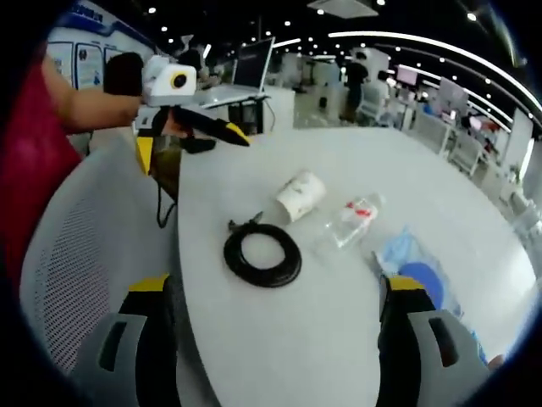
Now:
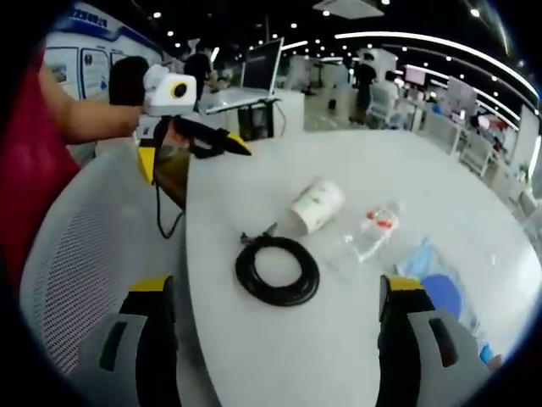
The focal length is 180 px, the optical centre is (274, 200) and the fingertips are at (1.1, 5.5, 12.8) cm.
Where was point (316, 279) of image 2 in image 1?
[298, 262]
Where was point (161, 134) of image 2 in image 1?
[160, 124]
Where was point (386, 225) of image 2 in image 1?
[365, 214]
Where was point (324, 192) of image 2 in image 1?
[307, 183]
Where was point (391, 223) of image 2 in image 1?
[370, 212]
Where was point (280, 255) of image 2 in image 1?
[265, 241]
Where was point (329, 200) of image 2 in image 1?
[311, 191]
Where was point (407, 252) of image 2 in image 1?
[387, 240]
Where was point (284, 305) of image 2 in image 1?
[270, 286]
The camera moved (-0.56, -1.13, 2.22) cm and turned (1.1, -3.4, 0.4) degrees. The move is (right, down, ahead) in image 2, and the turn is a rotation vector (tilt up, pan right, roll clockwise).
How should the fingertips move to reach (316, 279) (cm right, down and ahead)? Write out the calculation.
Match in image 1: (298, 262)
Lens distortion: too large to triangulate
Depth ≈ 21.5 cm
Right of the camera ≈ 5.4 cm
Down from the camera ≈ 10.3 cm
Offset = (right, down, depth) − fingertips = (5.4, 10.3, 21.5) − (1.1, 5.5, 12.8) = (4.3, 4.8, 8.7) cm
Between the fingers? no
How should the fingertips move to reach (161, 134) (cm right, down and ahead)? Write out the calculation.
Match in image 1: (160, 124)
Lens distortion: too large to triangulate
Depth ≈ 22.2 cm
Right of the camera ≈ -17.3 cm
Down from the camera ≈ -10.0 cm
Offset = (right, down, depth) − fingertips = (-17.3, -10.0, 22.2) − (1.1, 5.5, 12.8) = (-18.4, -15.5, 9.4) cm
Between the fingers? no
